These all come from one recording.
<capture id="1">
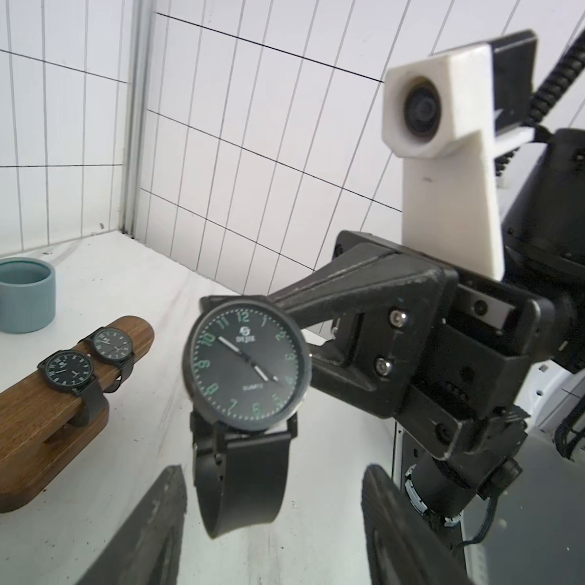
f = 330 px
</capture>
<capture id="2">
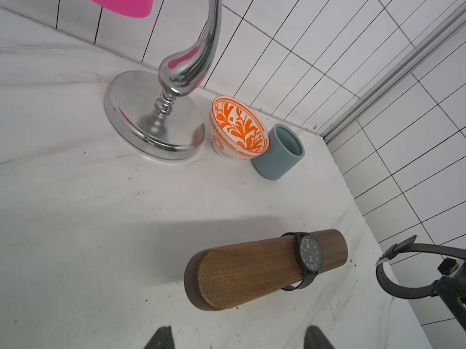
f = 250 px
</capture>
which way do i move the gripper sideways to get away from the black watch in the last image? left
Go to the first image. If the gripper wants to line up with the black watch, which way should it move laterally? left
